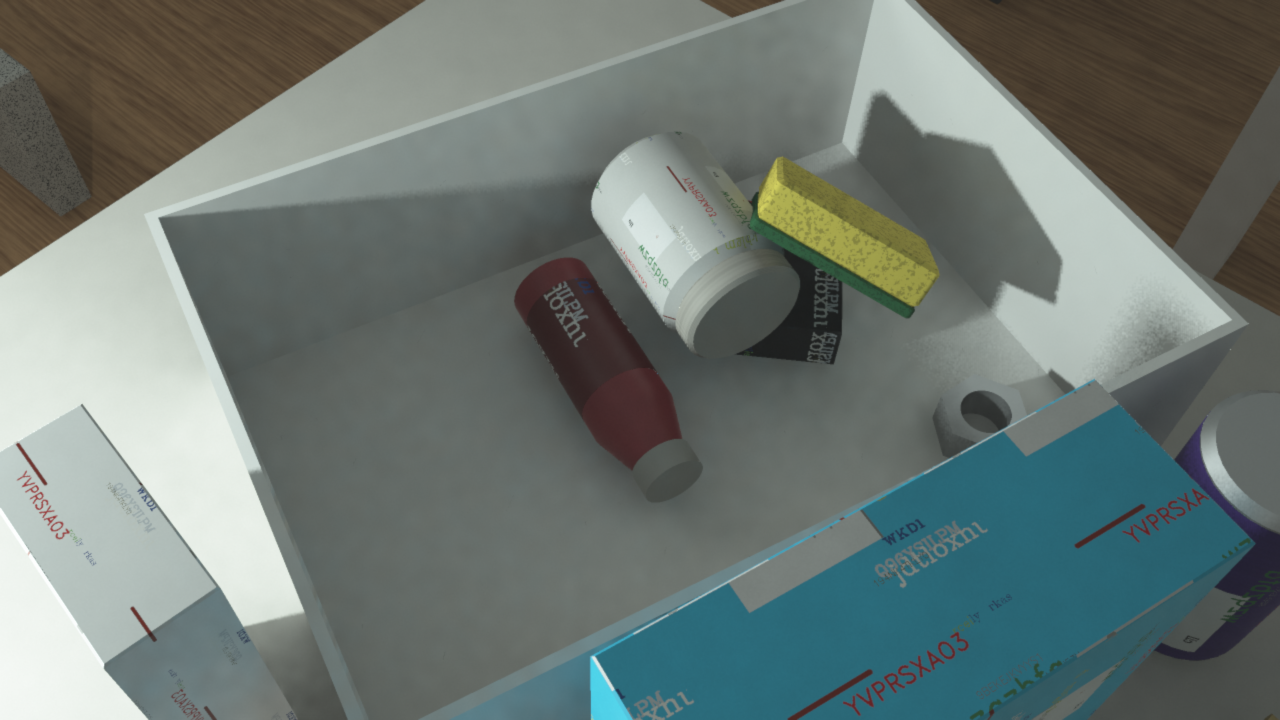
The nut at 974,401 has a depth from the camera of 0.59 meters.
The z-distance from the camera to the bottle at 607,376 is 0.56 meters.
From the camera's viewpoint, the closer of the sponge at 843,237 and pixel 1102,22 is the sponge at 843,237.
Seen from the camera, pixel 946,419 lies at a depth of 0.58 meters.
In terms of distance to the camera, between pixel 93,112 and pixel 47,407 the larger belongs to pixel 93,112.
